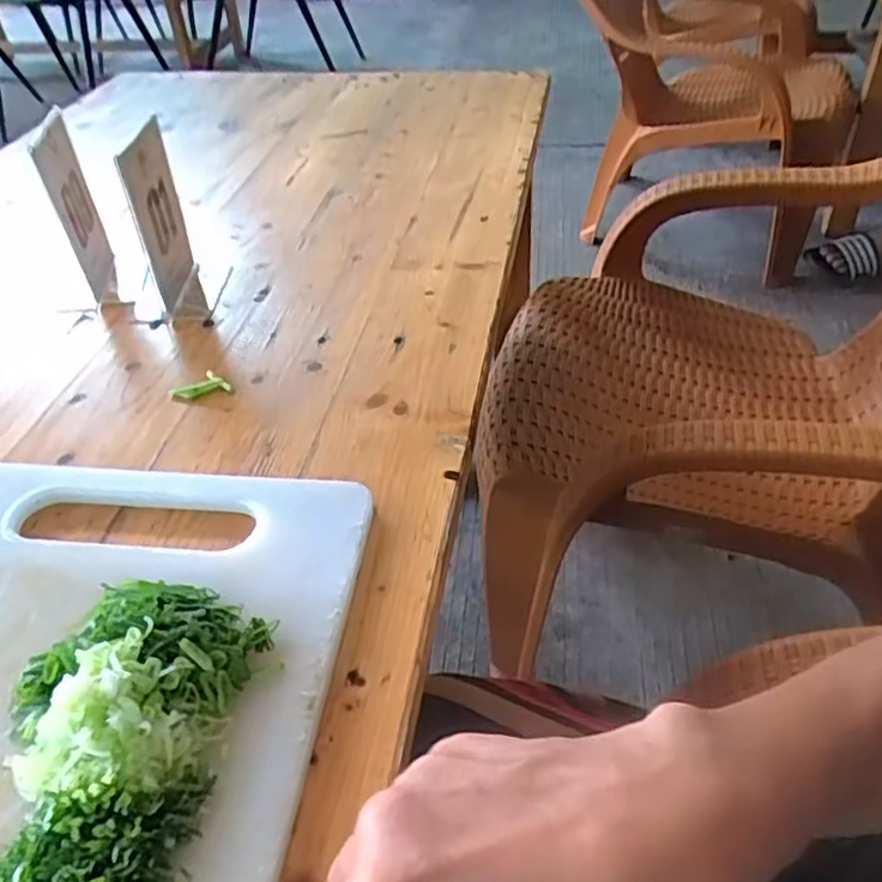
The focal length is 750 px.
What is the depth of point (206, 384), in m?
0.485
